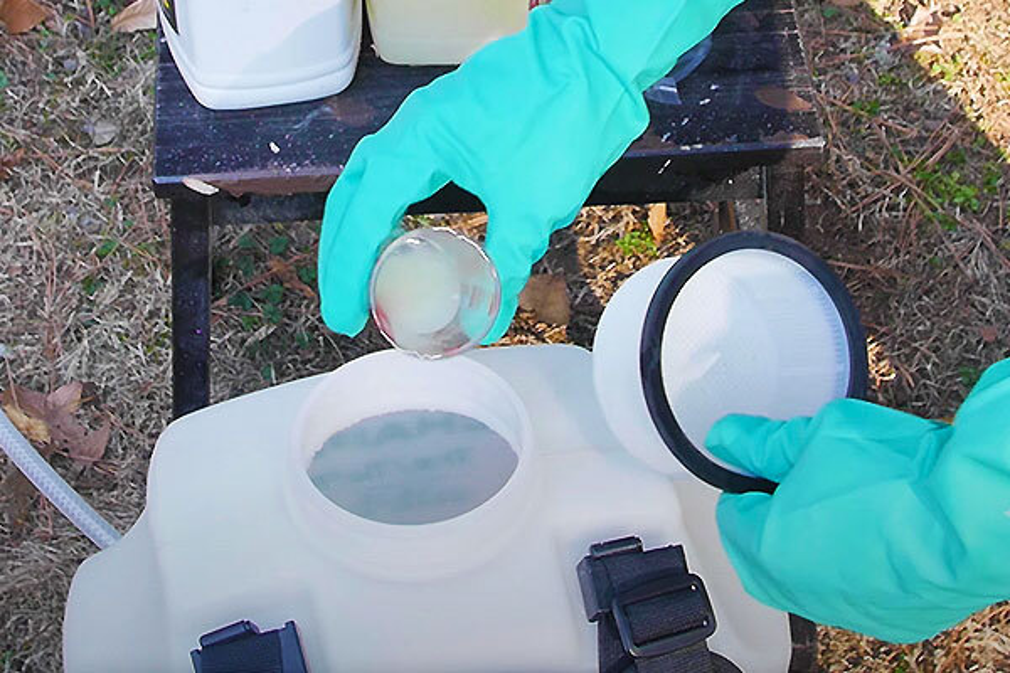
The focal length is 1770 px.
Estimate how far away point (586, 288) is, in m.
1.338
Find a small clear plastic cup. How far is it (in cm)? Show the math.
Position in the image: (435, 293)
Edge pixels: (379, 256), (490, 328)
Apparent span = sqrt((490 - 379)**2 + (328 - 256)**2) = 132 px
Actual span ~ 6.5 cm
Distance = focal length * actual span / apparent span = 1770 * 6.5 / 132 = 87.2 cm
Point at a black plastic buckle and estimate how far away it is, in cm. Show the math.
Position in the image: (653, 593)
Edge pixels: (616, 623), (711, 604)
Apparent span = sqrt((711 - 616)**2 + (623 - 604)**2) = 97 px
Actual span ~ 4.5 cm
Distance = focal length * actual span / apparent span = 1770 * 4.5 / 97 = 82.1 cm
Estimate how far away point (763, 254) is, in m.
0.881
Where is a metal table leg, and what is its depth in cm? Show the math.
Position in the image: (191, 305)
Edge pixels: (187, 413), (191, 201)
Apparent span = sqrt((191 - 187)**2 + (413 - 201)**2) = 212 px
Actual span ~ 13.7 cm
Distance = focal length * actual span / apparent span = 1770 * 13.7 / 212 = 114.4 cm
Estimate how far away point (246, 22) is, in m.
0.982
